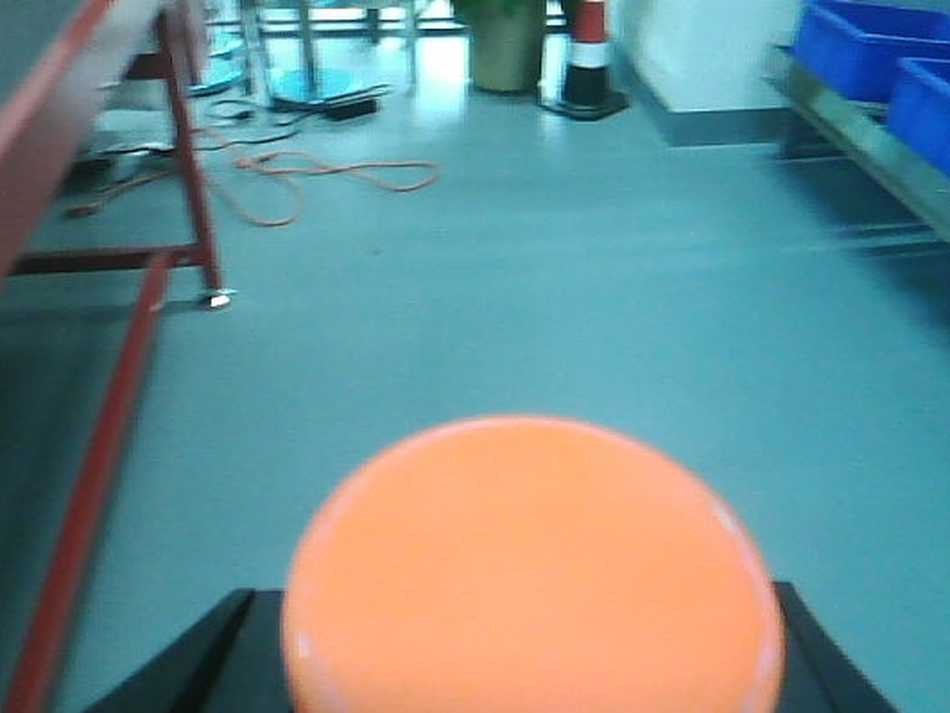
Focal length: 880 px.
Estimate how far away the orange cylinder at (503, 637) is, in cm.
8.6
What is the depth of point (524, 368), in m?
1.943
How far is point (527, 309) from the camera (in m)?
2.155
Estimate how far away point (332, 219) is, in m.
2.535
